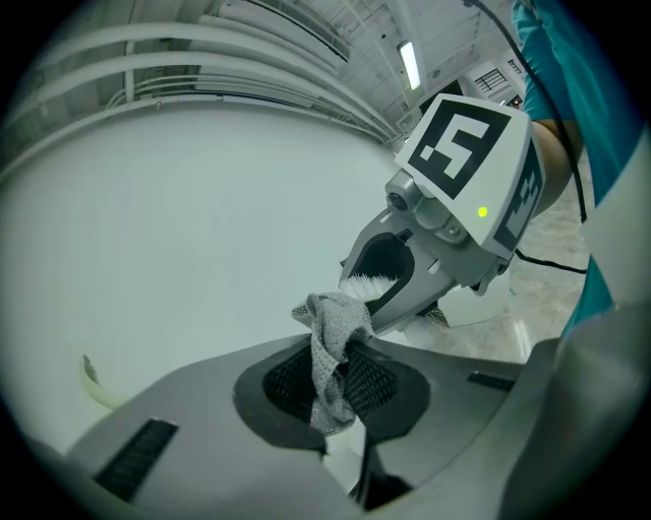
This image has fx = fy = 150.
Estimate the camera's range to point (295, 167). ~93.2 centimetres
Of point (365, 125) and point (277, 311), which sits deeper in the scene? point (365, 125)
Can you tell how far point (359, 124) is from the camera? ~210.2 centimetres
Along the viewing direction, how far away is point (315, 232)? ~83.5 centimetres
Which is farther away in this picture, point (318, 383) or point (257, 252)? point (257, 252)
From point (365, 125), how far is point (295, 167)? ~243.6 centimetres
